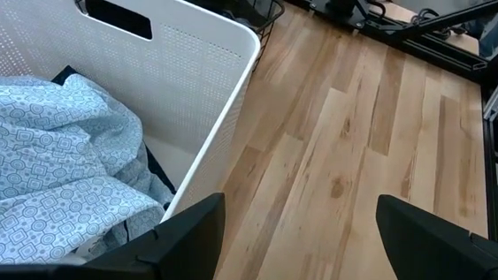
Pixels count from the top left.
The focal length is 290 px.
> Determine whether the light blue patterned cloth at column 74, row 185 or the white plastic tub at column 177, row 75 is closer to the gripper's fingertip. Tell me briefly.
Nearer: the light blue patterned cloth
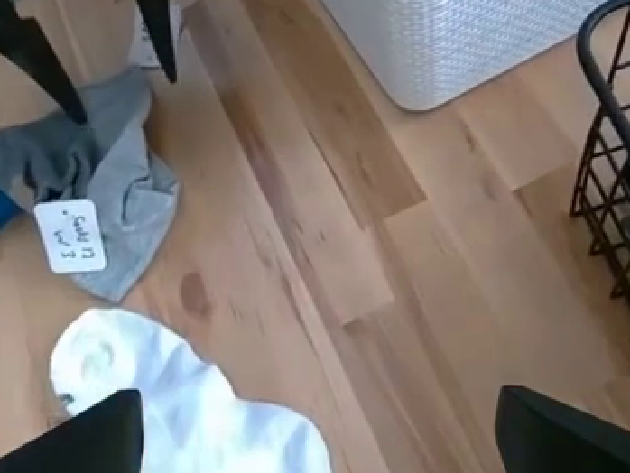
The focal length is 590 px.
> Determine whether the grey cloth at column 73, row 161 or the white sock is closer to the gripper's fingertip. Tell me briefly.
Nearer: the white sock
